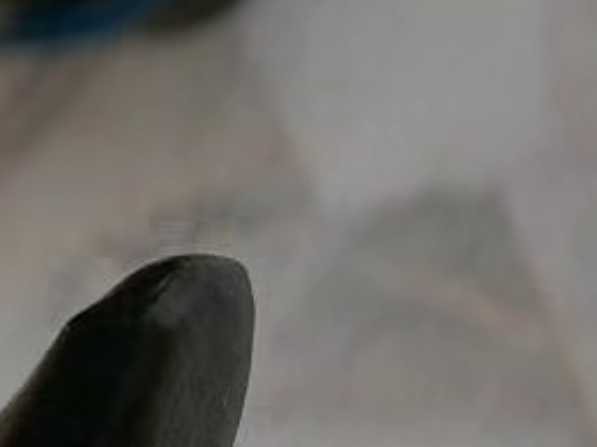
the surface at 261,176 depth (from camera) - 0.702 m
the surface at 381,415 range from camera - 0.665 m
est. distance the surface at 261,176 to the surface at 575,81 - 0.238 m
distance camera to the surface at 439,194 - 0.649 m
